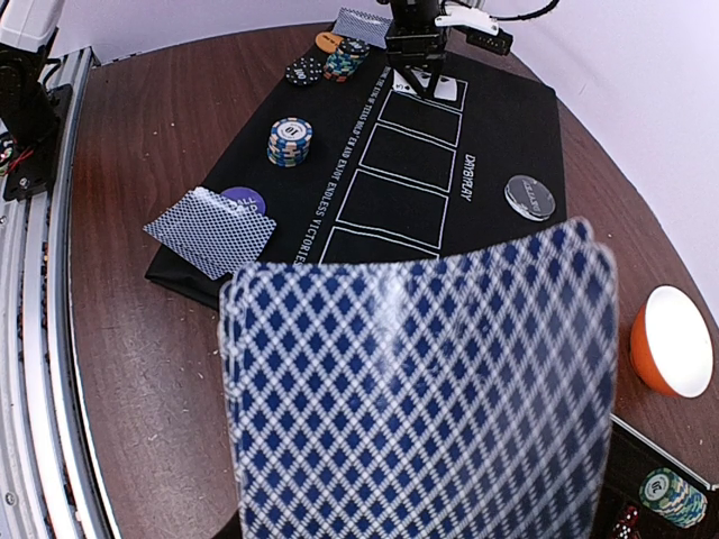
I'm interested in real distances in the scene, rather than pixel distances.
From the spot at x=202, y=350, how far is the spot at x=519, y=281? Around 10.4 inches.
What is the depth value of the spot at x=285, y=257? Maybe 12.2 inches.
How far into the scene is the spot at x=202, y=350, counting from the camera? Its depth is about 10.5 inches.
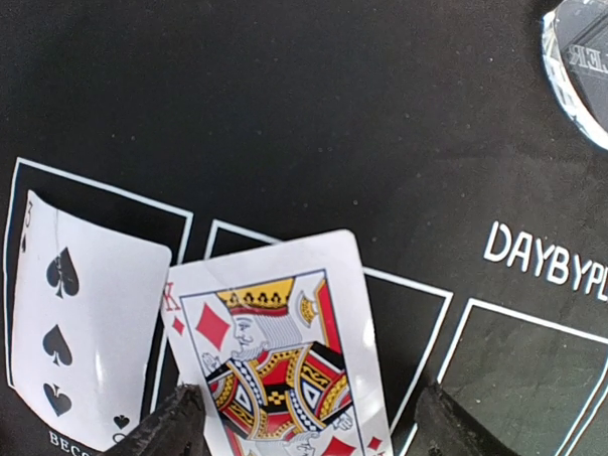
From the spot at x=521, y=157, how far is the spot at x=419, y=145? Around 1.3 inches.
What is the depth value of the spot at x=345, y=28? Maybe 3.4 inches.
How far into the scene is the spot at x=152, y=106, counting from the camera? Its depth is about 3.5 inches.
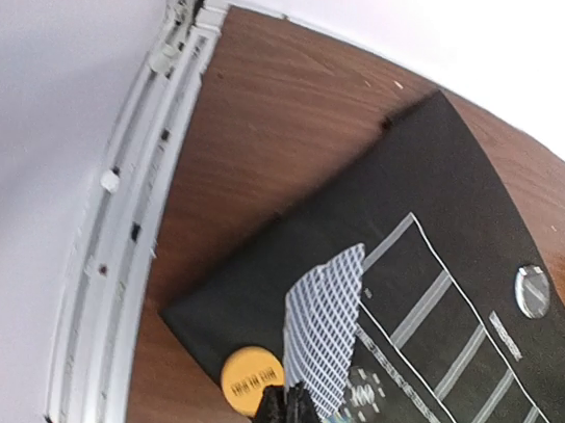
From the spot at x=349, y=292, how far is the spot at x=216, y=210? Around 6.8 inches.
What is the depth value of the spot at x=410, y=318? Maybe 11.3 inches.
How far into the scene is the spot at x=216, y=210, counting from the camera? Its depth is about 10.5 inches.
